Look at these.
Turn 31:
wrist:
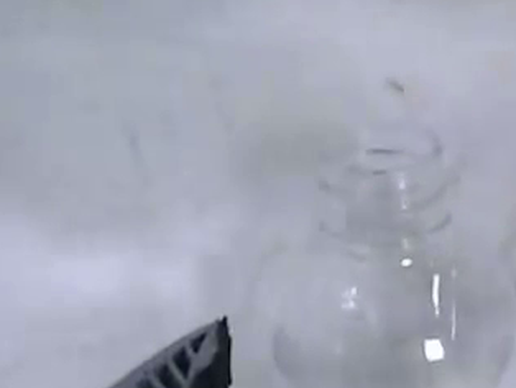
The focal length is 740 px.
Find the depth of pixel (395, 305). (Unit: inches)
5.9 in from the camera.

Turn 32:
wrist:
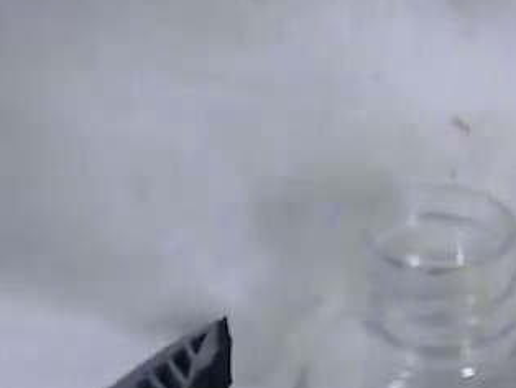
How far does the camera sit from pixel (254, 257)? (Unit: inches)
It's roughly 4.8 in from the lens.

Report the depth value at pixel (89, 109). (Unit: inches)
Looks like 4.4 in.

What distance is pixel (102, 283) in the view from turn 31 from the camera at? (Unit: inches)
Approximately 5.9 in.

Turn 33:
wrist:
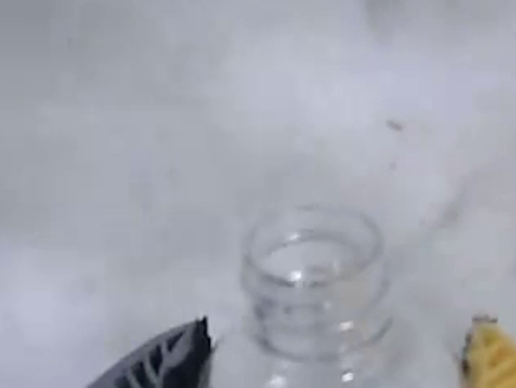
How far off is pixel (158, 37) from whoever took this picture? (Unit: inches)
Approximately 5.0 in.

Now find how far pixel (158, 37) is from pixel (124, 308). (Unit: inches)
2.2 in

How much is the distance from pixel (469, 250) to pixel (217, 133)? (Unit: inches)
Around 2.1 in.

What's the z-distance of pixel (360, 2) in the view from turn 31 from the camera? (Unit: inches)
Estimated at 5.0 in.

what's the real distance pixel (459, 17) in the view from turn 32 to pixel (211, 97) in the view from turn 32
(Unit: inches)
I'd say 1.4 in.

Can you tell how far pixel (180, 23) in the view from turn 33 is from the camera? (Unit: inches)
5.0 in from the camera.

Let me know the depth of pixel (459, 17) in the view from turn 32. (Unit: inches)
It's 4.0 in away.

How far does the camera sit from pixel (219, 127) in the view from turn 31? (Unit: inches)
It's about 5.4 in away.

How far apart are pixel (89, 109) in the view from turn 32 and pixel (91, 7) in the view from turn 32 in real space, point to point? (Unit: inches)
Looks like 0.6 in.

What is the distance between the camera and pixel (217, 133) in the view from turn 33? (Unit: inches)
The depth is 5.3 in.

